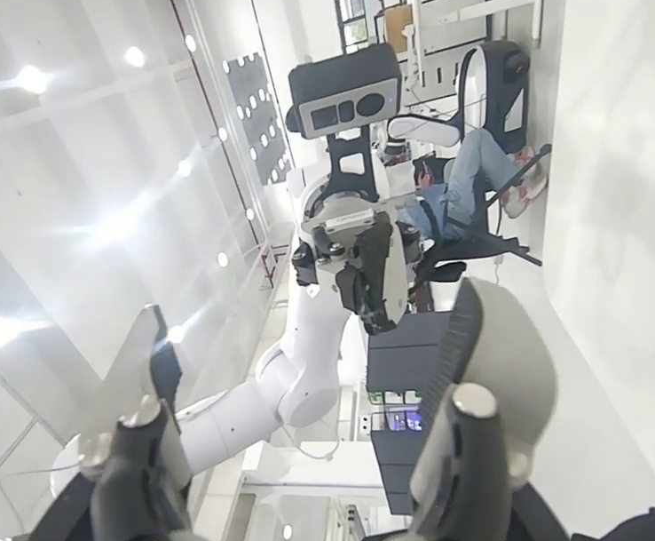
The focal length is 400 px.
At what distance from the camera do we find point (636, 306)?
0.924ft

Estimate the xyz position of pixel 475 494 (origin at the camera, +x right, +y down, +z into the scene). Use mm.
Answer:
(26, 40, 69)

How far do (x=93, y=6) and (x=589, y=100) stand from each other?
6069mm

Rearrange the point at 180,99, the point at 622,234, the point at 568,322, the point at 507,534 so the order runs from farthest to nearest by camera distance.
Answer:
the point at 180,99 → the point at 568,322 → the point at 622,234 → the point at 507,534

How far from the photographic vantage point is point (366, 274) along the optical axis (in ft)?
0.694

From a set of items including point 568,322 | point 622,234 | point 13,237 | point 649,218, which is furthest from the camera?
point 13,237

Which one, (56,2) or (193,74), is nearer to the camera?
(56,2)

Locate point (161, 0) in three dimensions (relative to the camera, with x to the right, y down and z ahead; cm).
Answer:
(-243.9, -386.0, 584.8)

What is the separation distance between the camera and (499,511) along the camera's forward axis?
0.221 ft

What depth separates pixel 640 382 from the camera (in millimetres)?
284

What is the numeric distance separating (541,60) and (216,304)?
501.5 centimetres

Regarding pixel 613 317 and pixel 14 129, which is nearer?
pixel 613 317

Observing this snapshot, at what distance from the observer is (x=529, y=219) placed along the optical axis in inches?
106.06

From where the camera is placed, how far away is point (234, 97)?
6.749 m

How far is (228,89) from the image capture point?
21.829 ft

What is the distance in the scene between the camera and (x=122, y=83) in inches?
192.99

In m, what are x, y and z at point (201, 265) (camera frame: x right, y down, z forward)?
(-1.915, -0.051, 5.804)

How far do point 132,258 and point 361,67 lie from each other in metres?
5.099

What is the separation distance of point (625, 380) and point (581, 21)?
27.3 cm

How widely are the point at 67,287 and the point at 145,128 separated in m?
2.420

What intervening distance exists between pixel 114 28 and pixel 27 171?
234.3cm

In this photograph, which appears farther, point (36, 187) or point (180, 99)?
point (180, 99)

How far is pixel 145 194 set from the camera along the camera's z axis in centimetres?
501.7
